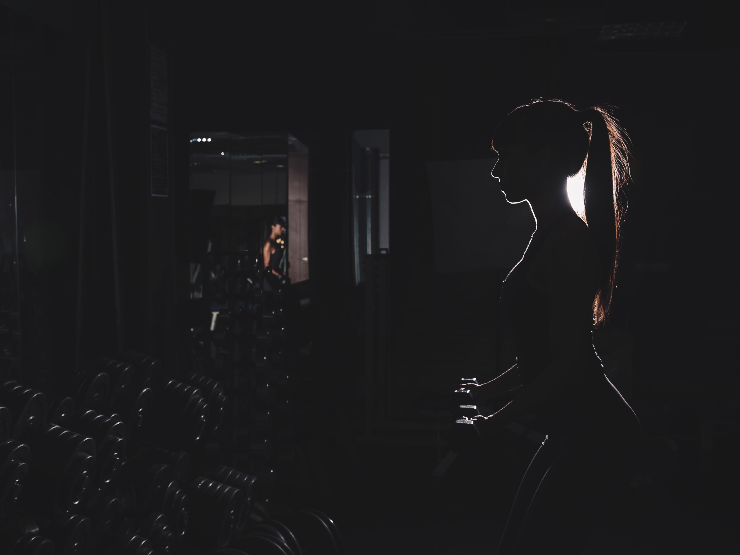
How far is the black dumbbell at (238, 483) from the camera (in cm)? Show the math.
Edge pixels: (211, 470), (243, 526)
Physical size ≈ 24.8 cm
Size in the image = √((243 − 211)² + (526 − 470)²) = 64 px
Focal length ≈ 730 px
Depth = focal length × physical size ÷ size in the image = 730 × 24.8 ÷ 64 = 282.9 cm
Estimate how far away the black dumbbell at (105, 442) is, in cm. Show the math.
Edge pixels: (82, 411), (106, 487)
Physical size ≈ 25.8 cm
Size in the image = √((106 − 82)² + (487 − 411)²) = 80 px
Depth = focal length × physical size ÷ size in the image = 730 × 25.8 ÷ 80 = 235.4 cm
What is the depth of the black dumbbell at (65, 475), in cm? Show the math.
Edge pixels: (50, 423), (50, 515)
Physical size ≈ 27.0 cm
Size in the image = 515 − 423 = 92 px
Depth = focal length × physical size ÷ size in the image = 730 × 27.0 ÷ 92 = 214.2 cm
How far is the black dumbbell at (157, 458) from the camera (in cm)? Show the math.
Edge pixels: (129, 459), (189, 469)
Physical size ≈ 22.3 cm
Size in the image = √((189 − 129)² + (469 − 459)²) = 61 px
Depth = focal length × physical size ÷ size in the image = 730 × 22.3 ÷ 61 = 266.9 cm
